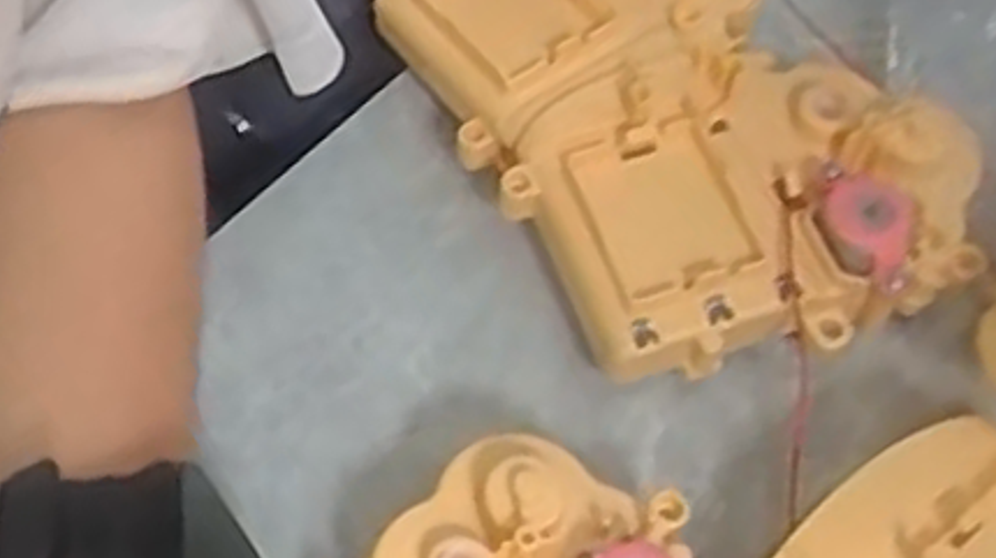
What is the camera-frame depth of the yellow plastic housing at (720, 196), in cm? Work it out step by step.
Opposite edges: (508, 215), (969, 128)
Real size across the view ≈ 10.8 cm
Size in the image = sqrt((969 - 508)^2 + (215 - 128)^2) = 469 px
Focal length ≈ 1410 px
Distance from the camera = focal length * real size / size in the image = 1410 * 10.8 / 469 = 32.5 cm
